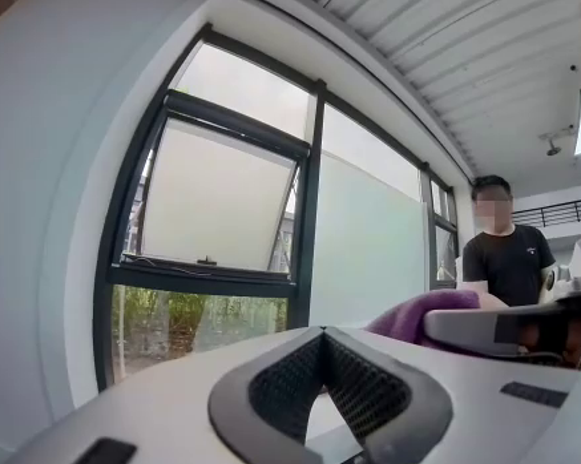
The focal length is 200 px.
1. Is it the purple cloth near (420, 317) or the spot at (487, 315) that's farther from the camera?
Probably the purple cloth near (420, 317).
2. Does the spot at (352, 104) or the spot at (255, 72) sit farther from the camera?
The spot at (352, 104) is more distant.
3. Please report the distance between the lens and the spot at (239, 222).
The spot at (239, 222) sits about 1.157 m away.
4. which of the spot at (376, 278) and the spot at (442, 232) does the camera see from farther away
The spot at (442, 232) is further away.
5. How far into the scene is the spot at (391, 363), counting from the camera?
Estimated at 0.062 m.
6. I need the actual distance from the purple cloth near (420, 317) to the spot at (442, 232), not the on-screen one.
It's about 2.696 m.
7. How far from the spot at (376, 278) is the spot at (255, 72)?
Looks like 1.704 m.
